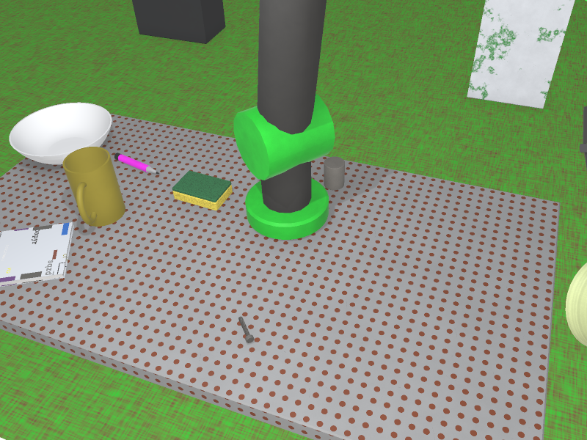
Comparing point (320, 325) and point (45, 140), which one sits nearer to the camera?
point (320, 325)

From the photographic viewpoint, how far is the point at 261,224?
89.8cm

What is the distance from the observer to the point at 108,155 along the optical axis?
2.981 ft

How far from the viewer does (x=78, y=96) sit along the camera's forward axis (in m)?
2.614

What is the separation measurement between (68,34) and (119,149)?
238.8 cm

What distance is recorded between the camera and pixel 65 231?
926 mm

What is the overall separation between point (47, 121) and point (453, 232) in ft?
2.667

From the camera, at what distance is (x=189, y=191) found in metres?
0.970

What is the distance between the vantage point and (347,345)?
753mm

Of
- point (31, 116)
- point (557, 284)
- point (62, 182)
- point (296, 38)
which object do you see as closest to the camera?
point (296, 38)

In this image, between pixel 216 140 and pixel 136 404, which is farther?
pixel 136 404

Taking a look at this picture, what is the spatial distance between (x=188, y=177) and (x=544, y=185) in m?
1.488

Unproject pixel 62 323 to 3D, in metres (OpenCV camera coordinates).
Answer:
(-0.322, 0.145, 0.796)

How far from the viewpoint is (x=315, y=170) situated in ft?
3.424

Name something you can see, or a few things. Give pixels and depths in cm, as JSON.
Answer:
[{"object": "bowl", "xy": [60, 131], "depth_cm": 114.9}, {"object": "sponge", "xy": [202, 190], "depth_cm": 97.0}]

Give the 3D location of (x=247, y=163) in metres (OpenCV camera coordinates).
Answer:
(-0.070, -0.085, 0.868)

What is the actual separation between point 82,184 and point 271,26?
1.308ft

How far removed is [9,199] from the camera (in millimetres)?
1009
